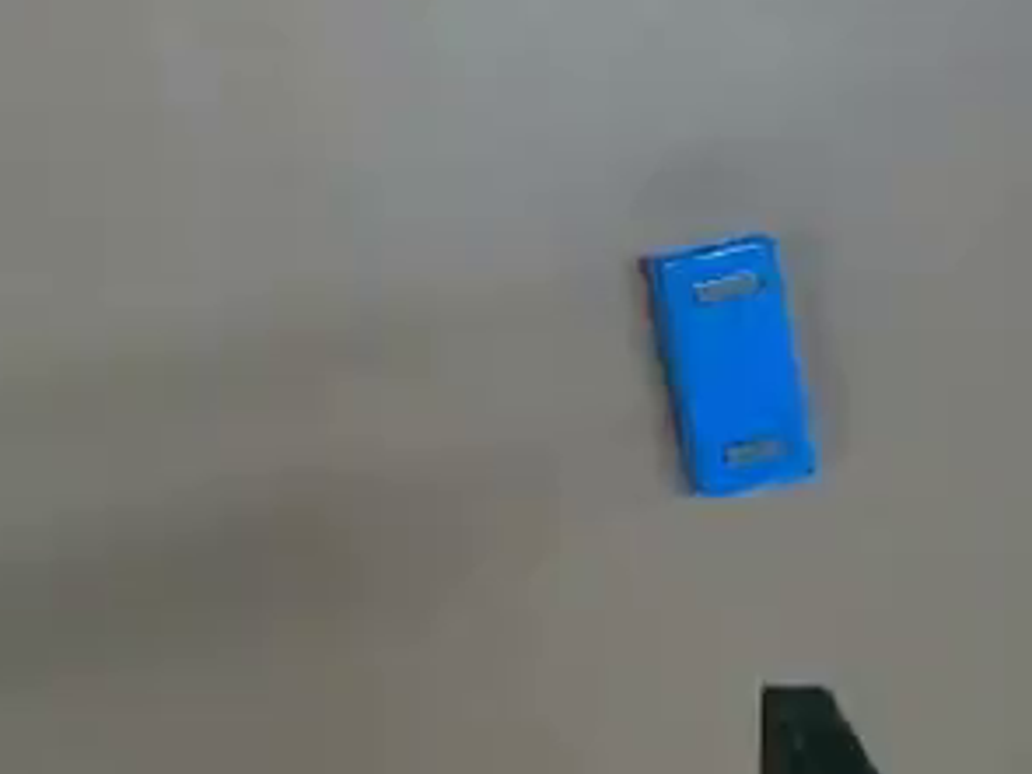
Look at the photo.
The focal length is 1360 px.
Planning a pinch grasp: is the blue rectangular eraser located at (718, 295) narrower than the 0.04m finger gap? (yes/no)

no

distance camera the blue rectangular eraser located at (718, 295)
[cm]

roughly 58.7cm

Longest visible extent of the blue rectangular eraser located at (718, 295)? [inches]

roughly 4.2in

